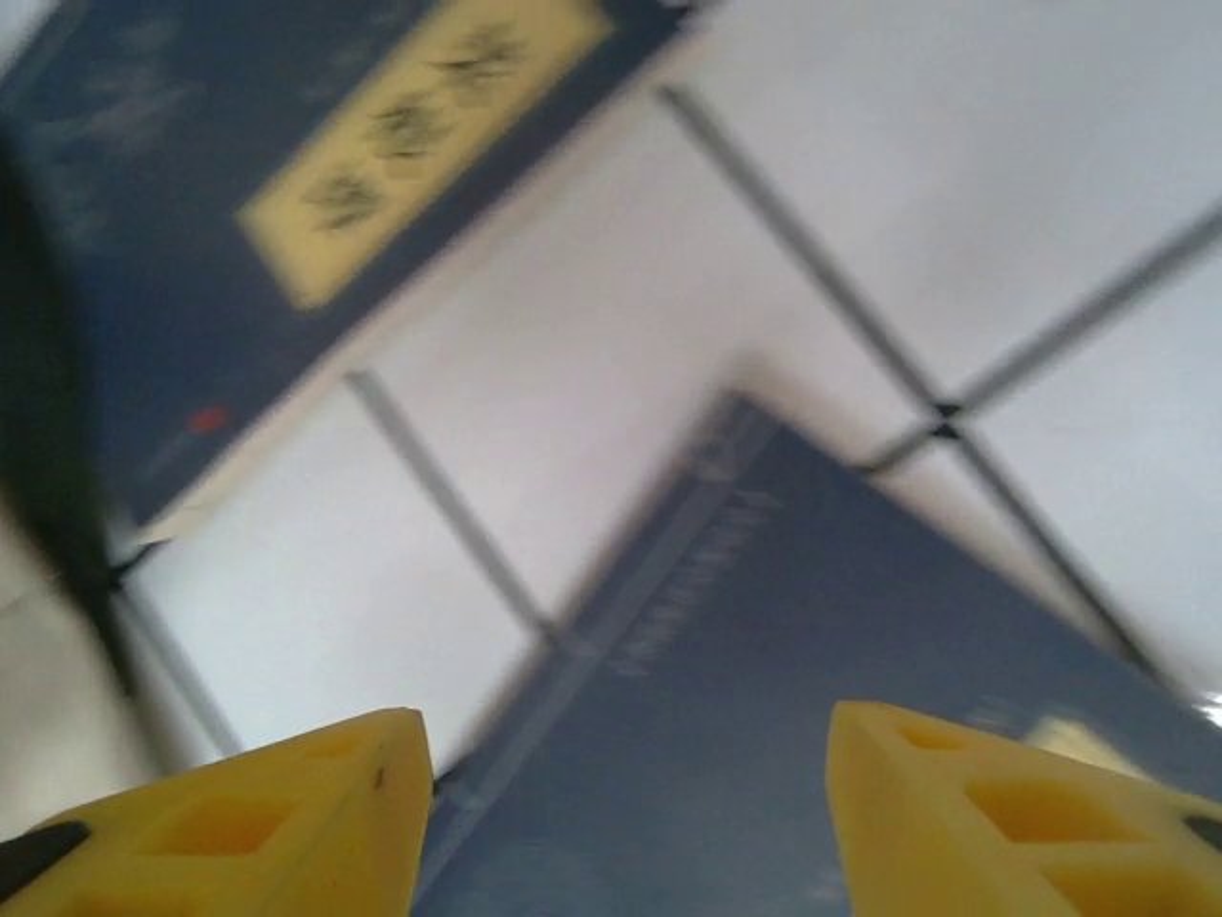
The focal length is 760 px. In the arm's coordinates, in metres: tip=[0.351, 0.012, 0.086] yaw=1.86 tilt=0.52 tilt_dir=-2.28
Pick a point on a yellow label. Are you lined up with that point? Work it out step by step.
Yellow label: at (468, 71)
Going straight down, the gripper lands at: (722, 619)
Gap right in the image ≈ -0.051 m
Gap up in the image ≈ 0.120 m
Image right, in the arm's axes = (cos(yaw), sin(yaw)) = (cos(1.86), sin(1.86)) = (-0.285, 0.958)
Image up, in the arm's axes = (-sin(yaw), cos(yaw)) = (-0.958, -0.285)
Move = gap right × image right + gap up × image up = -0.051 × (-0.285, 0.958) + 0.120 × (-0.958, -0.285) = (-0.100, -0.083) m
Goal = tip + move = (0.351, 0.012) + (-0.100, -0.083) = (0.251, -0.071) m
Distance to move = √((-0.100)² + (-0.083)²) = 0.130 m
Lined up (within 0.02 m)? 0.130 ≥ 0.02, so no
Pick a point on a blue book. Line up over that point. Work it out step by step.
Blue book: at (646, 782)
Going straight down, the gripper lands at: (722, 619)
Gap right in the image ≈ -0.017 m
Gap up in the image ≈ -0.038 m
Image right, in the arm's axes = (cos(yaw), sin(yaw)) = (cos(1.86), sin(1.86)) = (-0.285, 0.958)
Image up, in the arm's axes = (-sin(yaw), cos(yaw)) = (-0.958, -0.285)
Move = gap right × image right + gap up × image up = -0.017 × (-0.285, 0.958) + (-0.038) × (-0.958, -0.285) = (0.041, -0.005) m
Goal = tip + move = (0.351, 0.012) + (0.041, -0.005) = (0.392, 0.007) m
Distance to move = √(0.041² + (-0.005)²) = 0.041 m
Lined up before moving (within 0.02 m)? 0.041 ≥ 0.02, so no
